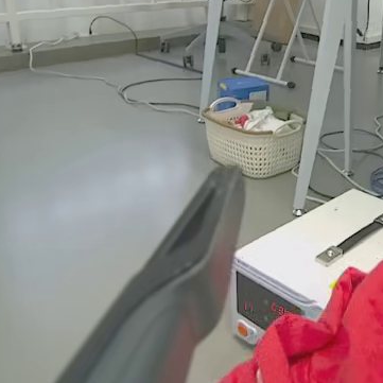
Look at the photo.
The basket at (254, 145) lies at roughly 1.42 m from the camera.
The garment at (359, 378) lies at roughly 0.28 m from the camera.
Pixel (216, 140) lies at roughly 1.53 m from the camera.
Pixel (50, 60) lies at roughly 2.85 m from the camera.
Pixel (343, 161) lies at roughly 1.53 m from the camera.
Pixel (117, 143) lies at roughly 1.82 m from the camera.
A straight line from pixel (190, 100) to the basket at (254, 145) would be 0.85 m long.
